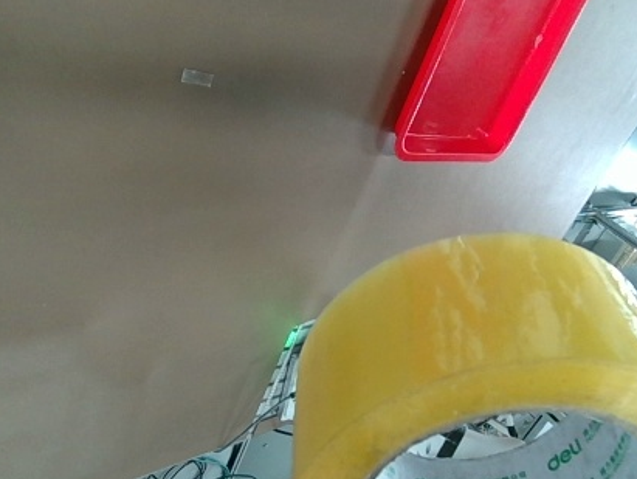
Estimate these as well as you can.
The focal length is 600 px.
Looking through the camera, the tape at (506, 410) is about 12 centimeters away.
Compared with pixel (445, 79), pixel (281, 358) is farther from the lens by 15 centimeters.
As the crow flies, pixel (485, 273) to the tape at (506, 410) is 3 centimeters.
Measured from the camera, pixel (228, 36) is 58 centimeters away.
